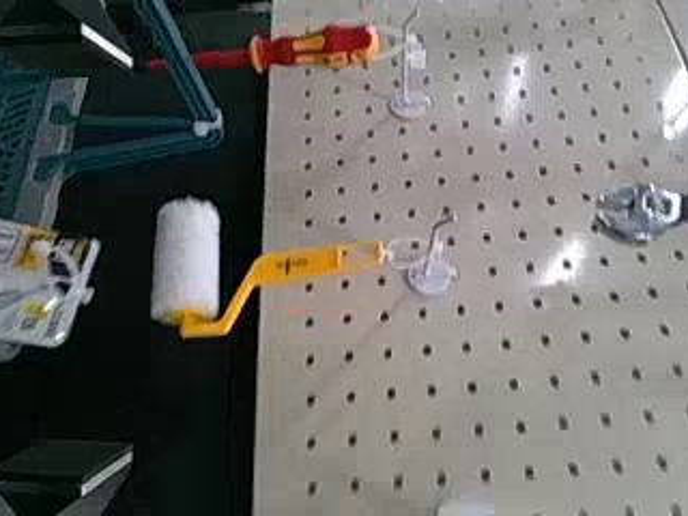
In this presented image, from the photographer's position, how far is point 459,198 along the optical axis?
1.268 feet

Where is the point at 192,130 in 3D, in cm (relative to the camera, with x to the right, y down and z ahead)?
(-9.9, -8.4, 31.1)

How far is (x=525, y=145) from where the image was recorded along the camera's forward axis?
1.314 ft

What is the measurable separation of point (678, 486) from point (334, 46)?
388mm

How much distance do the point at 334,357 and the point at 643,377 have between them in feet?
0.719

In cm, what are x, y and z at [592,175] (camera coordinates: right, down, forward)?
(20.9, -7.0, 38.0)

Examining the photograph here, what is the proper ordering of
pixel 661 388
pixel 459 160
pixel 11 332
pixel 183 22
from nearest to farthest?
1. pixel 11 332
2. pixel 661 388
3. pixel 459 160
4. pixel 183 22

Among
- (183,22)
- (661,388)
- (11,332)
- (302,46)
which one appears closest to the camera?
(11,332)

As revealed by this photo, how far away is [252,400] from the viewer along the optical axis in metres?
0.351

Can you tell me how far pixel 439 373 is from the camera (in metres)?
0.331

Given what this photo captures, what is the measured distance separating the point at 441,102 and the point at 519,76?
7.9cm

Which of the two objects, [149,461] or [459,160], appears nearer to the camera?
[149,461]

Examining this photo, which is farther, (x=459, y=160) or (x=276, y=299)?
(x=459, y=160)

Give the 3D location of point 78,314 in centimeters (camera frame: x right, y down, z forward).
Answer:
(-21.9, 4.7, 39.4)

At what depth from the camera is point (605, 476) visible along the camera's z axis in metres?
0.292

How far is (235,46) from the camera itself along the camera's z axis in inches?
19.78

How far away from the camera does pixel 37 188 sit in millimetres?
305

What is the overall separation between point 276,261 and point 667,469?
0.962 ft

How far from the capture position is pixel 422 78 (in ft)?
1.461

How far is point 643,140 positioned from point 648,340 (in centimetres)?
17.9

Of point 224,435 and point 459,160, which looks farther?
point 459,160

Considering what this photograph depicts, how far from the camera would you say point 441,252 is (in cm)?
36.8

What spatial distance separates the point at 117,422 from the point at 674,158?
496 millimetres
